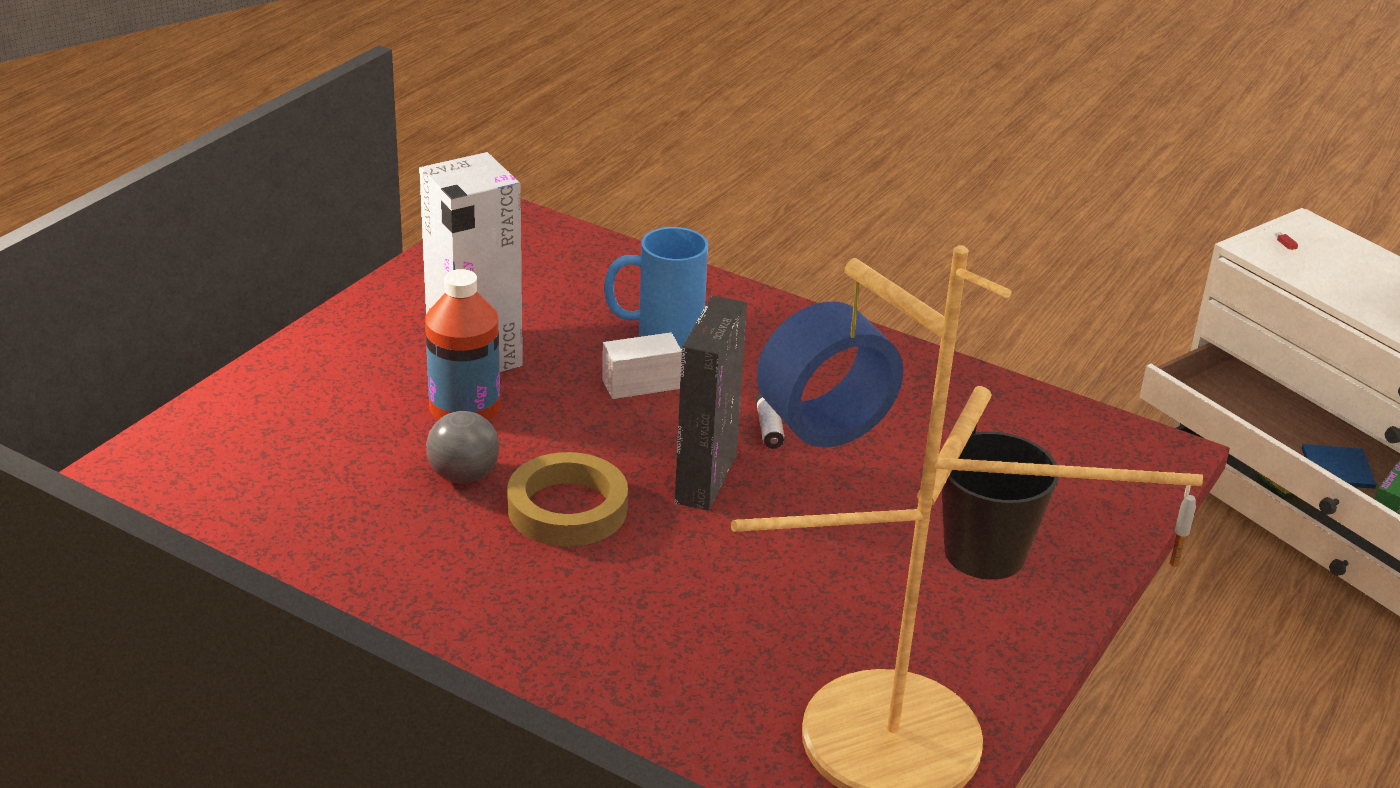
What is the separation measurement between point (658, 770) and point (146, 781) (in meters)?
0.494

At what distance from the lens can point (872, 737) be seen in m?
1.446

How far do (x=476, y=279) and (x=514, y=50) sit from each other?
3.050 meters

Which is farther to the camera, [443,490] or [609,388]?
[609,388]

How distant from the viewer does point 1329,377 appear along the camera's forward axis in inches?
118.79

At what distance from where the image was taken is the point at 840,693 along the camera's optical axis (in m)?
1.485

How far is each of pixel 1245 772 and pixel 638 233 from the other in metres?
1.775

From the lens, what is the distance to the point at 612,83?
4.543m

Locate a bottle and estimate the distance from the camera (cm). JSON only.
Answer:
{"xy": [462, 350], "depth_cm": 173.7}

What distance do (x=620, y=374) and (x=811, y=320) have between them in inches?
19.97

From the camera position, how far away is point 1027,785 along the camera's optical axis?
2.675 m

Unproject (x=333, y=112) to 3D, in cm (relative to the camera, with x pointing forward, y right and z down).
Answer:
(212.4, -41.8, -32.1)

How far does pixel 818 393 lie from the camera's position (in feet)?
6.097

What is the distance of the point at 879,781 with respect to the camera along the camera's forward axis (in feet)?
4.619

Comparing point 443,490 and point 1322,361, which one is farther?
point 1322,361

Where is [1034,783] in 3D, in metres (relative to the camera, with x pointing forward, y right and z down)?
(2.678, 0.481, 0.560)

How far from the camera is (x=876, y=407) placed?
54.09 inches

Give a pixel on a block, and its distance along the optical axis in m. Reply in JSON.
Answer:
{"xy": [641, 365], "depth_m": 1.822}

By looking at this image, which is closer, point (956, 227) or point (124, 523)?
point (124, 523)
